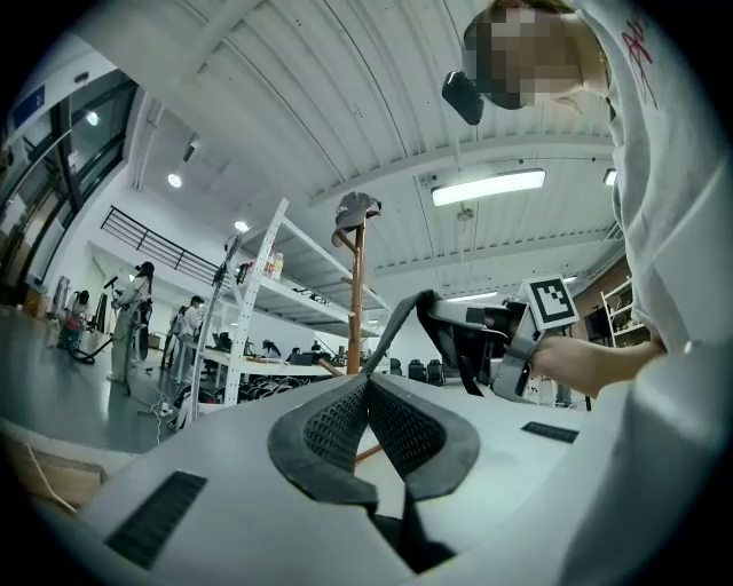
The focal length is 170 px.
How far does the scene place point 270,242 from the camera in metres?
0.84

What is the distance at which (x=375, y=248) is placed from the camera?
290.1 cm

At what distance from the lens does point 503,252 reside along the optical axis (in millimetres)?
2520

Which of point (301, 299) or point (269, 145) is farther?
point (269, 145)

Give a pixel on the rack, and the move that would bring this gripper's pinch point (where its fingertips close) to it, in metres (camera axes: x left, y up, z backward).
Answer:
(355, 303), offset (0.034, 0.019, -0.373)

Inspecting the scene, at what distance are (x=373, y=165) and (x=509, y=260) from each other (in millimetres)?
3142

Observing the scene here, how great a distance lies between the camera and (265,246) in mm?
805

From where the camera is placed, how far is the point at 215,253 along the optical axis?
4.16m

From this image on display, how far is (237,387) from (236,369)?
0.262 ft

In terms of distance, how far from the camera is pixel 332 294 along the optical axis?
6.728ft

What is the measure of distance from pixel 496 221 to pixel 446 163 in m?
1.42

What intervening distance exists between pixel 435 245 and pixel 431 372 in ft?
12.84

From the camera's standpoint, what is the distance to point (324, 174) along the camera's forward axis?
64.93 inches

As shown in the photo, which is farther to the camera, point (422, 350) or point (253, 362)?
point (422, 350)

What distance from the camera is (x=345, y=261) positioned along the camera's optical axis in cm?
306.6

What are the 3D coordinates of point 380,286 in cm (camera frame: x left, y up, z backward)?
(-38.9, 12.0, -423.9)

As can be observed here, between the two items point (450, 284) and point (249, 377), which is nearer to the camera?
point (249, 377)

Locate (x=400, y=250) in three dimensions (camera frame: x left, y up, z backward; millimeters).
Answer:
(-606, 716, -2895)

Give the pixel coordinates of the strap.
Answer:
(396,322)
